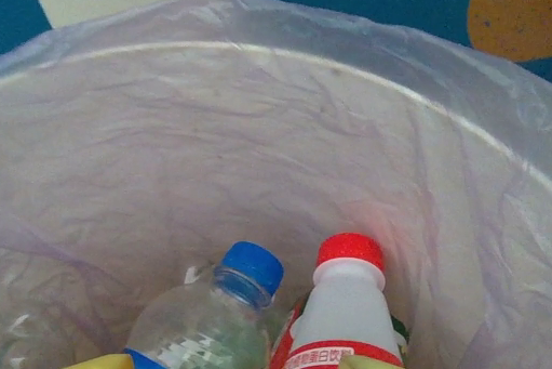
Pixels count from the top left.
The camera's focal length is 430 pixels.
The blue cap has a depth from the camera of 19.6 cm.
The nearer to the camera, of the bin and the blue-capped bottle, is the blue-capped bottle.
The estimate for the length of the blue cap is 2.8 cm.
